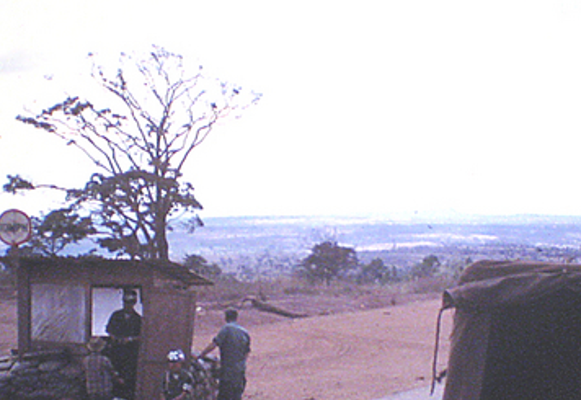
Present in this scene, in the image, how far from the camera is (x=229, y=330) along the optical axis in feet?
40.4

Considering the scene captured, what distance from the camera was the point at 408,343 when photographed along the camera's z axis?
2404 centimetres

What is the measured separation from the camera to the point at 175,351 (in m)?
11.5

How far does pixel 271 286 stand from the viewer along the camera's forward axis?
42512mm

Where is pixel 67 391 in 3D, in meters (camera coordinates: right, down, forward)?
(-3.01, 2.60, 11.14)

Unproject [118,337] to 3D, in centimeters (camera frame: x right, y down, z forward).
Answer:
(-258, 206, 1227)

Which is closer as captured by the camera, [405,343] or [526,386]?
[526,386]

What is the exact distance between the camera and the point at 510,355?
7.92m

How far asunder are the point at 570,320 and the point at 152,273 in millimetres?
6293

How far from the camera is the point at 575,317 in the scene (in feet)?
25.7

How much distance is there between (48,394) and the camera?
1112 cm

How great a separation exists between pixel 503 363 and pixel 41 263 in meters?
7.10

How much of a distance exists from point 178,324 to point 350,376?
7204 millimetres

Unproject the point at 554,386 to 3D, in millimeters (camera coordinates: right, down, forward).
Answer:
(2692, 1904, 8022)

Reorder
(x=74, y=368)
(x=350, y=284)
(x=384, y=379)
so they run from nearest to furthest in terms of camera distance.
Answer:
(x=74, y=368)
(x=384, y=379)
(x=350, y=284)

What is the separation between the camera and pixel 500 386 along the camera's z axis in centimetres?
789

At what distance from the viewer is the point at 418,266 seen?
6380 cm

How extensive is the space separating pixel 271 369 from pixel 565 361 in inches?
479

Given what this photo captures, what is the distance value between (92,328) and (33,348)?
33.3 inches

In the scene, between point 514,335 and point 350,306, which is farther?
point 350,306

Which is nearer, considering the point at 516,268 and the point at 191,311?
the point at 516,268

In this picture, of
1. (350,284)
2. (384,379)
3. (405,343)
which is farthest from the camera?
(350,284)

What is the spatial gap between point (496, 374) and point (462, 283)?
1.75 meters
